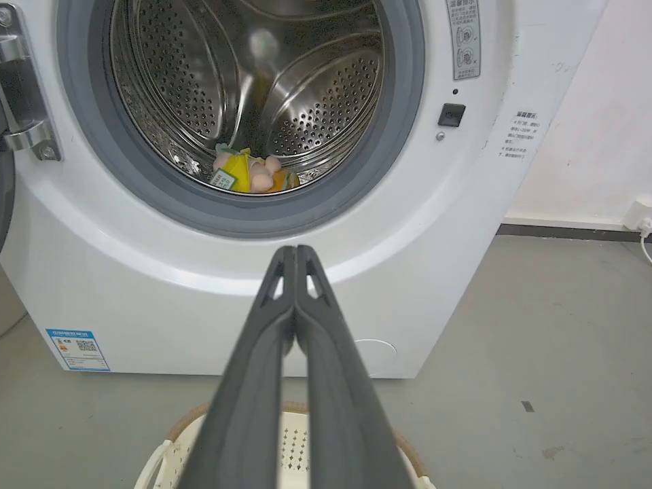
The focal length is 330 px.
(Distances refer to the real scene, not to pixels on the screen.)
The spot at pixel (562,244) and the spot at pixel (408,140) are 100.5 centimetres apart.
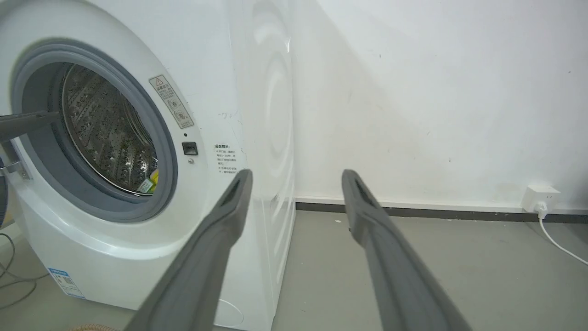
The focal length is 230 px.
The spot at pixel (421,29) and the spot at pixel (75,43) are 81.1 centimetres apart.
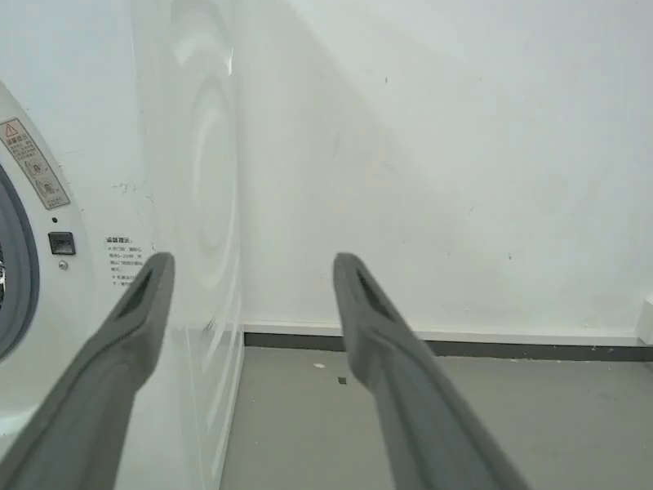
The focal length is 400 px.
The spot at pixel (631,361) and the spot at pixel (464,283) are 44.0 centimetres apart.
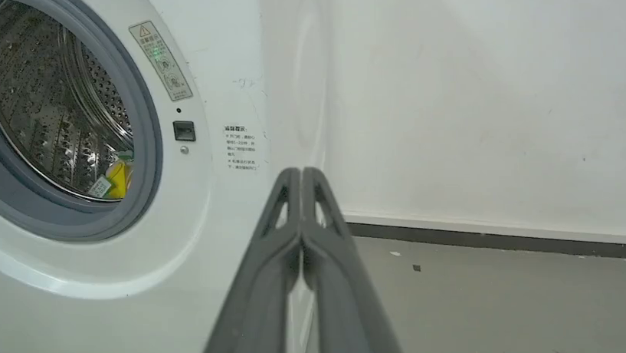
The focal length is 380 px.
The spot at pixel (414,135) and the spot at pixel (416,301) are 36.2 centimetres apart.
